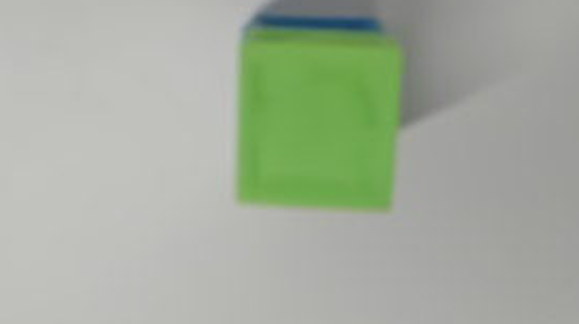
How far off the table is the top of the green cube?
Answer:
10.7cm
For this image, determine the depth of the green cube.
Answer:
35.7cm
